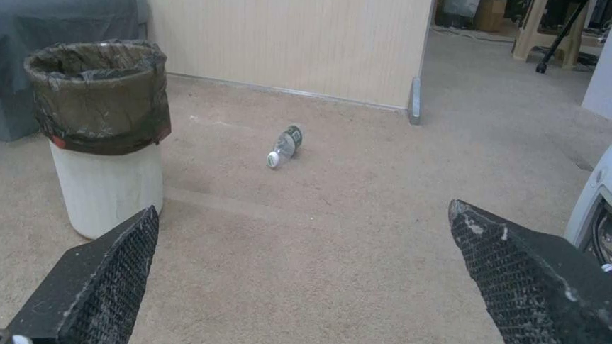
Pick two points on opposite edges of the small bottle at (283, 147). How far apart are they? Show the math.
Physical span ≈ 13.5 cm
Edge pixels: (270, 167), (298, 128)
Span in the image = sqrt((298 - 270)^2 + (167 - 128)^2) = 48 px
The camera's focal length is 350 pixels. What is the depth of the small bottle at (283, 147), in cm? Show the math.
Distance = focal length * physical span / span in the image = 350 * 13.5 / 48 = 98.4 cm
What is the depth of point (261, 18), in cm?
141.8
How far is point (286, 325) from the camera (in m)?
0.54
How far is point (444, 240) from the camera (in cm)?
74.2
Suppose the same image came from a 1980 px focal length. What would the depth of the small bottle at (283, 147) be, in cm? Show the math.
Distance = focal length * physical span / span in the image = 1980 * 13.5 / 48 = 556.9 cm
